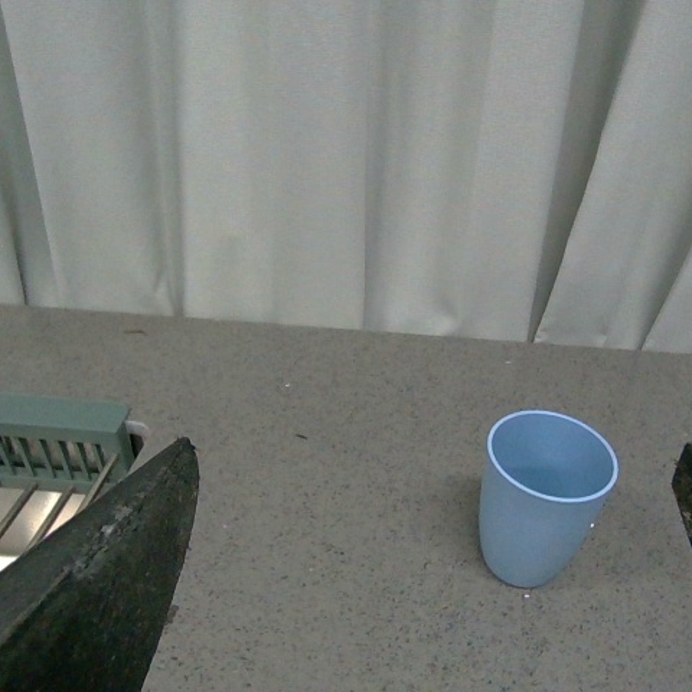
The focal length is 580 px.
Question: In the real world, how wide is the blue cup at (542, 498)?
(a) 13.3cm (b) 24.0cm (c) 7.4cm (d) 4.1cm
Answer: (c) 7.4cm

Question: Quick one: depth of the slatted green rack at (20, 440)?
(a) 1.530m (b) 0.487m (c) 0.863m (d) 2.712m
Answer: (b) 0.487m

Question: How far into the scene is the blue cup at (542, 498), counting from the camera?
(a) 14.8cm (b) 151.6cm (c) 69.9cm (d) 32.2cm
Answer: (d) 32.2cm

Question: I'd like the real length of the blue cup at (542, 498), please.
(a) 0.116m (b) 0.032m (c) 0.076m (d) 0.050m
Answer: (a) 0.116m

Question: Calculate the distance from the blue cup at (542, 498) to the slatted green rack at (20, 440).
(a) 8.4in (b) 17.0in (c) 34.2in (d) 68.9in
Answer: (b) 17.0in

